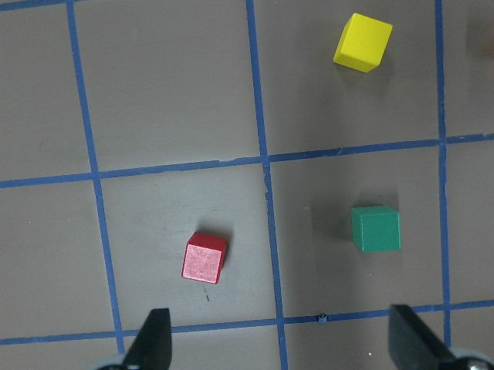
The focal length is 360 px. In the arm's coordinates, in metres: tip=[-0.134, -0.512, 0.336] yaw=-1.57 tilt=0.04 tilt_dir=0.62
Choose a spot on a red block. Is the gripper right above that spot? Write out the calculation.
Red block: at (206, 250)
Going straight down, the gripper lands at: (265, 206)
Error right in the image ≈ -0.077 m
Error up in the image ≈ -0.048 m
Image right, in the arm's axes = (cos(yaw), sin(yaw)) = (cos(-1.57), sin(-1.57)) = (0.001, -1.000)
Image up, in the arm's axes = (-sin(yaw), cos(yaw)) = (1.000, 0.001)
Move = error right · image right + error up · image up = -0.077 · (0.001, -1.000) + (-0.048) · (1.000, 0.001) = (-0.048, 0.077) m
Target = tip + move = (-0.134, -0.512) + (-0.048, 0.077) = (-0.182, -0.435) m
Length of the move = √((-0.048)² + 0.077²) = 0.091 m
Lined up (within 0.02 m)? 0.091 ≥ 0.02, so no
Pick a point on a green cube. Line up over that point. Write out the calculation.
Green cube: at (374, 223)
Going straight down, the gripper lands at: (265, 206)
Error right in the image ≈ 0.136 m
Error up in the image ≈ -0.017 m
Image right, in the arm's axes = (cos(yaw), sin(yaw)) = (cos(-1.57), sin(-1.57)) = (0.001, -1.000)
Image up, in the arm's axes = (-sin(yaw), cos(yaw)) = (1.000, 0.001)
Move = error right · image right + error up · image up = 0.136 · (0.001, -1.000) + (-0.017) · (1.000, 0.001) = (-0.017, -0.136) m
Target = tip + move = (-0.134, -0.512) + (-0.017, -0.136) = (-0.151, -0.648) m
Length of the move = √((-0.017)² + (-0.136)²) = 0.137 m
Lined up before moving (within 0.02 m)? 0.137 ≥ 0.02, so no
